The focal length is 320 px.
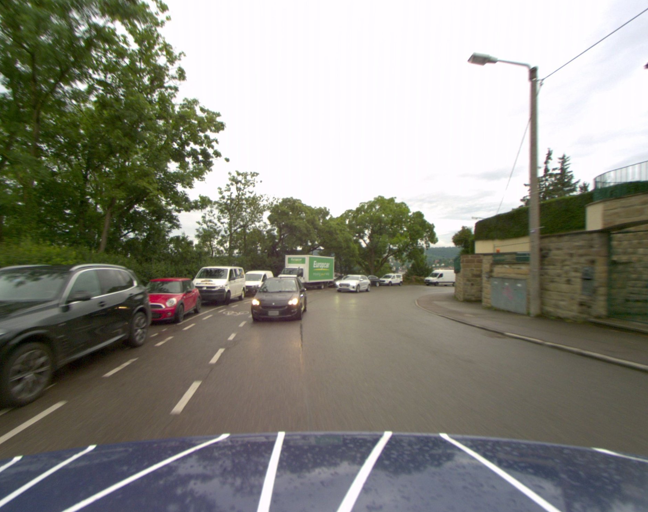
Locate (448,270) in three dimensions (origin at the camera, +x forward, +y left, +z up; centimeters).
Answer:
(5308, -1910, -250)

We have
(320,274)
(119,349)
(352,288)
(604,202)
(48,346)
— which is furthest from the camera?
(320,274)

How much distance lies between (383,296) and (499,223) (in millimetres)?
9338

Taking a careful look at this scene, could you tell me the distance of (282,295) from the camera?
10638mm

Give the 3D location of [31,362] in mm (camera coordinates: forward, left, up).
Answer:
(3322, 3566, -1287)

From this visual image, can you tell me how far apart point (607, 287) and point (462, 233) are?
2126cm

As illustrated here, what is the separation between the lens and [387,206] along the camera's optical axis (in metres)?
47.1

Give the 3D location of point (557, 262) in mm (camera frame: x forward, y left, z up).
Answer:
(10675, -6957, -239)

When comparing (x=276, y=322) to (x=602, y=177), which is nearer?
(x=276, y=322)

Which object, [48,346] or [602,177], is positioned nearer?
[48,346]

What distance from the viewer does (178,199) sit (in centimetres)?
1394

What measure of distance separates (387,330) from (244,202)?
23.2 m

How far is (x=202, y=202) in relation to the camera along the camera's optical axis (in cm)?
1851

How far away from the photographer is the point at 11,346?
3.16 meters

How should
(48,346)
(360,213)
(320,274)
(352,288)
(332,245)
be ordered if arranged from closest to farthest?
(48,346), (352,288), (320,274), (332,245), (360,213)

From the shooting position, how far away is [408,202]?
5449 cm

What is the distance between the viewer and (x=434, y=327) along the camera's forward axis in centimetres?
1045

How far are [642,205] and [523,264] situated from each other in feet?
11.6

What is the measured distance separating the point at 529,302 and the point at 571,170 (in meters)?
29.9

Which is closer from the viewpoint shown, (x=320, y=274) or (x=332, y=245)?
(x=320, y=274)

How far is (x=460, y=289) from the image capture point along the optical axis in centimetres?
2081

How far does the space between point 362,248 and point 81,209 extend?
38075 millimetres

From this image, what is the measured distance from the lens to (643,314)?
9654mm
